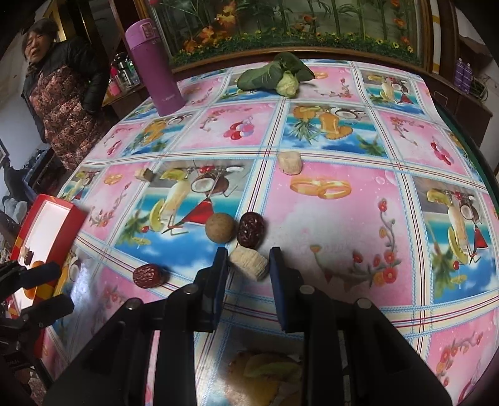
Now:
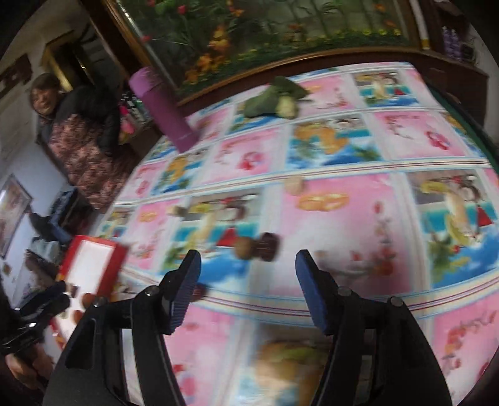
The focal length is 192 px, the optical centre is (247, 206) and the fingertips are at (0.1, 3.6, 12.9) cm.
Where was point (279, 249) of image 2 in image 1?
[264, 235]
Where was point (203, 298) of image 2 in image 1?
[163, 285]
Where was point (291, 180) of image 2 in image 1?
[288, 156]
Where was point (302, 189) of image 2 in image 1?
[298, 169]
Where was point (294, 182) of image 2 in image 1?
[290, 159]
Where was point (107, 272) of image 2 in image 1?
[62, 239]
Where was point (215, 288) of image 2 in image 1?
[178, 274]
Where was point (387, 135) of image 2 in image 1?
[393, 135]
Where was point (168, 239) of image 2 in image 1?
[130, 206]
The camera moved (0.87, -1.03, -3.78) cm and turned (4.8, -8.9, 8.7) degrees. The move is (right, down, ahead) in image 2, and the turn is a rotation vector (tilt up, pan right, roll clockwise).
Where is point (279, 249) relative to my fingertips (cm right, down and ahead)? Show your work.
In image 1: (264, 235)
Lens distortion: small
Corrected for the turn = (264, 235) rotated by (-4.8, 8.9, -8.7) degrees = (301, 247)
Shift in x = 301 − 279 = 22 px
Pixels from centre = 301 − 247 = 54 px
Depth = (focal length × move right − pixels from centre × move ahead) ÷ shift = (192 × 0.87 − 54 × (-3.78)) ÷ 22 = (167.04 − (-204.12)) ÷ 22 = 371.16 ÷ 22 = 16.9 cm
Right of the camera = (x − centre x) × depth ÷ focal length = (279 − 247) × 16.9 ÷ 192 = 2.8 cm
Down from the camera = (y − centre y) × depth ÷ focal length = (249 − 206) × 16.9 ÷ 192 = 3.8 cm
From the fingertips = (right, down, depth) − fingertips = (2.8, 3.8, 16.9) − (0.1, 3.6, 12.9) = (2.7, 0.2, 4.0) cm
Between the fingers? no
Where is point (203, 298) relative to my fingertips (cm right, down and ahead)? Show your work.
In image 1: (163, 285)
Lens distortion: significant, but it mostly cancels in the depth
Corrected for the turn = (163, 285) rotated by (-4.8, 8.9, -8.7) degrees = (208, 310)
Shift in y = 310 − 298 = 12 px
Pixels from centre = 310 − 206 = 104 px
Depth = (focal length × move down − pixels from centre × move ahead) ÷ shift = (192 × (-1.03) − 104 × (-3.78)) ÷ 12 = (-197.76 − (-393.12)) ÷ 12 = 195.36 ÷ 12 = 16.3 cm
Right of the camera ≈ -4.1 cm
Down from the camera ≈ 8.7 cm
From the fingertips = (right, down, depth) − fingertips = (-4.1, 8.7, 16.3) − (0.1, 3.6, 12.9) = (-4.2, 5.1, 3.4) cm
Between the fingers? no
